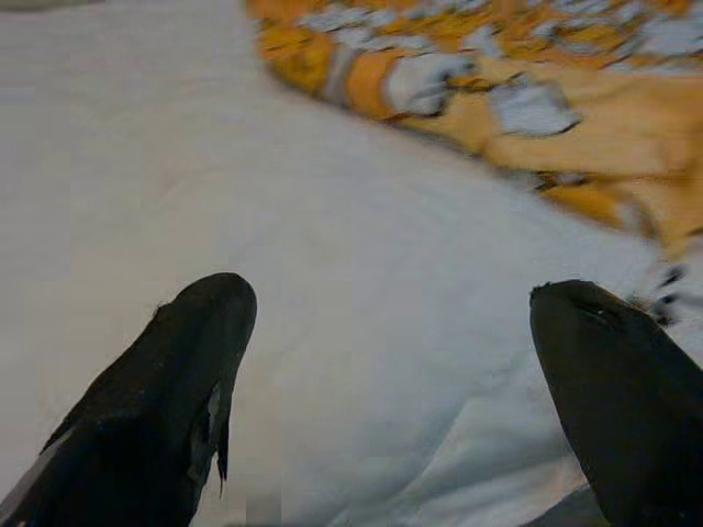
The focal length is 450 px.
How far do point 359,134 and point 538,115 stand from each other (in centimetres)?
20.3

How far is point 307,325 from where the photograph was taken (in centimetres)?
34.0

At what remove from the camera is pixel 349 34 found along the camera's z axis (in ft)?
2.56

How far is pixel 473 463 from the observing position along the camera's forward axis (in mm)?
310

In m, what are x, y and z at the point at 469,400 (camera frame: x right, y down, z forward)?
(0.083, 0.097, 0.317)

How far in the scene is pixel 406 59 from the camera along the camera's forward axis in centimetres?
55.2

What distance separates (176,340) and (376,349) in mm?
268

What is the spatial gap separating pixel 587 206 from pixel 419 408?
25.6 centimetres

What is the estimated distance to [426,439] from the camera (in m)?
0.30

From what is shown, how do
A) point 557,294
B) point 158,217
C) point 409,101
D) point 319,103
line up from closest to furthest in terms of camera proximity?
point 557,294
point 158,217
point 409,101
point 319,103

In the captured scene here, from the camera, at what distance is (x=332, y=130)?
545 mm

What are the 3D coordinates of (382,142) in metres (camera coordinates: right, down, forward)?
(0.034, -0.143, 0.523)

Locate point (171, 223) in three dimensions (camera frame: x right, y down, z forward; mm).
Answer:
(-172, -39, 423)

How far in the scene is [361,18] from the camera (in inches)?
33.26

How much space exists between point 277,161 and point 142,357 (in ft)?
1.48

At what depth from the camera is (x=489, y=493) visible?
1.042 ft

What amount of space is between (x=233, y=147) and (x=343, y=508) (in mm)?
399

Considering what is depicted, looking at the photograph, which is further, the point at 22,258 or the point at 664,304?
the point at 22,258

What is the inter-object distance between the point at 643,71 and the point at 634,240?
14.76 inches

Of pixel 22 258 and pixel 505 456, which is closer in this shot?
pixel 505 456

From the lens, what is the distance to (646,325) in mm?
73

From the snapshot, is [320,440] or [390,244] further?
[390,244]

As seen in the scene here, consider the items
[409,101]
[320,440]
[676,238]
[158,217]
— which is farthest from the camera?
[409,101]
